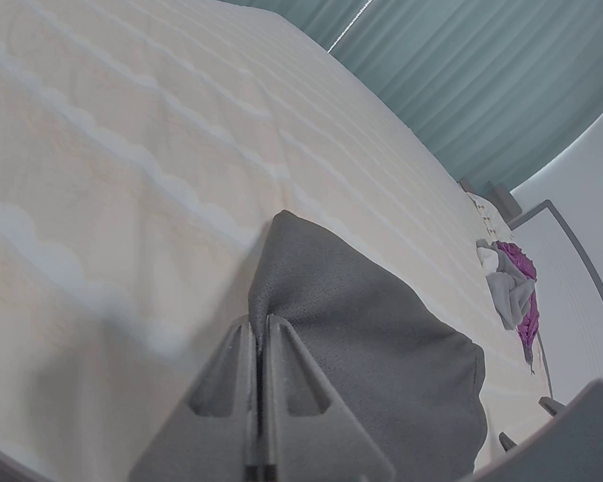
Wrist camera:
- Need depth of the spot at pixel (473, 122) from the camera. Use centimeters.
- It's about 134.4 cm away.
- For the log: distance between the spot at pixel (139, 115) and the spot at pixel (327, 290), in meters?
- Estimated: 0.174 m.
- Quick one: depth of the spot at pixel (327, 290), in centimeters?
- Around 15.1 cm.
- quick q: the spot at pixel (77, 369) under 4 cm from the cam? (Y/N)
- N
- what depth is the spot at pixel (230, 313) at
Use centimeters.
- 12.6 cm from the camera.
